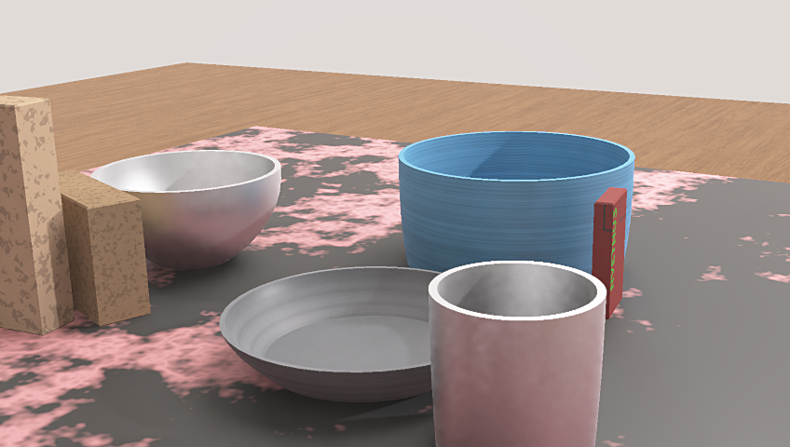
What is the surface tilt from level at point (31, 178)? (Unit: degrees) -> 90
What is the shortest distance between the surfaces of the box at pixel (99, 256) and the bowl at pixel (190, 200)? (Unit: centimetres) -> 0.6
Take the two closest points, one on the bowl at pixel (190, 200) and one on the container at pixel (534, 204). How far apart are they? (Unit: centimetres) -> 6.7
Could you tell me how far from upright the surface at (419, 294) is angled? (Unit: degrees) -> 42
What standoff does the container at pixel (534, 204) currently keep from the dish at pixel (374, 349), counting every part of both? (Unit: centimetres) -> 3.2
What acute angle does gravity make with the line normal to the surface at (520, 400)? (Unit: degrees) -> 88
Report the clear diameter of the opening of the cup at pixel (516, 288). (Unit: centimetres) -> 5.5
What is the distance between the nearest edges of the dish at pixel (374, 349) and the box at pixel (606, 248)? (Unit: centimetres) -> 5.1
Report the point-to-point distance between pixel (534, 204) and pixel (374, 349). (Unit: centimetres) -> 11.4
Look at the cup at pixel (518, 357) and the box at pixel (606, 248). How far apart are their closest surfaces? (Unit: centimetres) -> 10.1
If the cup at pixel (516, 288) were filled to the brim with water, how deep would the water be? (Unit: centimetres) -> 5.7
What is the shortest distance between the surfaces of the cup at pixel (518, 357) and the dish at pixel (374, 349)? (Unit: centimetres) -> 0.6
